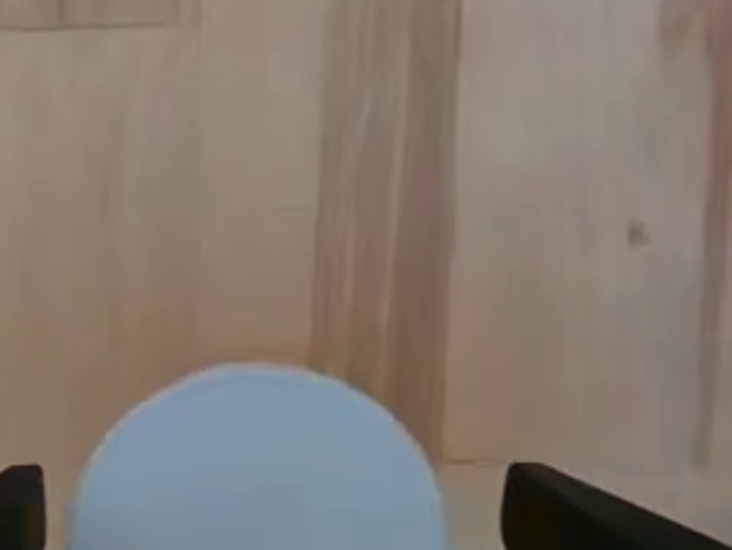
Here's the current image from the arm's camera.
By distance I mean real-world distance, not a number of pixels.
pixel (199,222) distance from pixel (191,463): 7 cm.
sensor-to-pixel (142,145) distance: 16 cm.
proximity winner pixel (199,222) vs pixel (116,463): Pixel (116,463).
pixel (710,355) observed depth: 16 cm.
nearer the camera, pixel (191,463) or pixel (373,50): Pixel (191,463).
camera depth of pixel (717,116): 16 cm.
